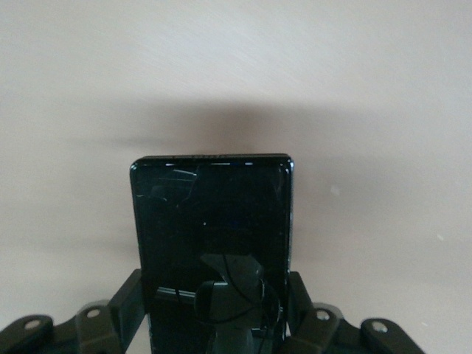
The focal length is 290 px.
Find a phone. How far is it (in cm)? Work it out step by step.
Location: (214, 214)
Opposite edges: (140, 255), (290, 253)
Apparent size = √((290 - 140)² + (255 - 253)²) = 150 px
True size ≈ 7.3 cm
Distance = focal length × true size / apparent size = 290 × 7.3 / 150 = 14.1 cm
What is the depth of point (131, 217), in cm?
20.8
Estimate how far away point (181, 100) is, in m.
0.183
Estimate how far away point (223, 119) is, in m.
0.186
